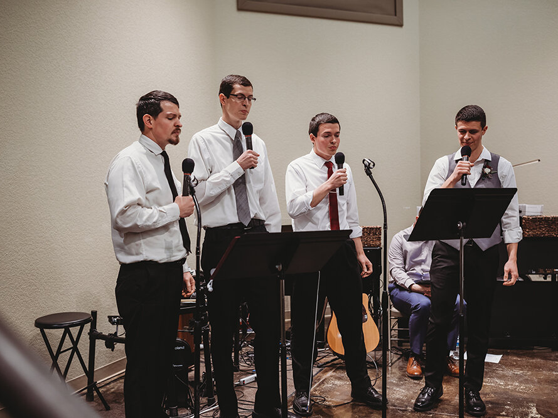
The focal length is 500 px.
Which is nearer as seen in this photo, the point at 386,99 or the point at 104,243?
the point at 104,243

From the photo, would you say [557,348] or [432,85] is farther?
[432,85]

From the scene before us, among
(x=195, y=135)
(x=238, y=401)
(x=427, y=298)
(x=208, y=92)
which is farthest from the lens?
(x=208, y=92)

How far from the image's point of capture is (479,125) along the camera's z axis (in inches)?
121

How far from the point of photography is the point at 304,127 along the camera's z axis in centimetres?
576

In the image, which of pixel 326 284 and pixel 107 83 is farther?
pixel 107 83

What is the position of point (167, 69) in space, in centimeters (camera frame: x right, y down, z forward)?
(-104, -130, 470)

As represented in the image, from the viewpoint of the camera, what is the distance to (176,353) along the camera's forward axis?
10.5 feet

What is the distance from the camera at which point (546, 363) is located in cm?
410

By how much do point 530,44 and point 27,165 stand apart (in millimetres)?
5579

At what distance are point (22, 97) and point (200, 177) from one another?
1.49 metres

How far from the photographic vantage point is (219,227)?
2.76 metres

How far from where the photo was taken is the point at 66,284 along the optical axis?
11.9 feet

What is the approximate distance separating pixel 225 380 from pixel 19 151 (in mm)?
1996

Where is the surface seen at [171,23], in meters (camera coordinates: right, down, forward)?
(-1.02, -1.75, 4.77)

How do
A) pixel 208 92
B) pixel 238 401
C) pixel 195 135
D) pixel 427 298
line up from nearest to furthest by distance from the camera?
pixel 195 135 → pixel 238 401 → pixel 427 298 → pixel 208 92

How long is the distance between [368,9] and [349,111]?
1.26m

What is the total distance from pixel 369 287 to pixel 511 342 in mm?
1401

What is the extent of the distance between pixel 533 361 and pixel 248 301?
2787mm

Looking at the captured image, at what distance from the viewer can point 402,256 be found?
14.6ft

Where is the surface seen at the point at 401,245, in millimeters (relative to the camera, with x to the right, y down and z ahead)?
(1089, 329, 4450)

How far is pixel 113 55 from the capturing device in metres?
4.07

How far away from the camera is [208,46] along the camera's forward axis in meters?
5.35
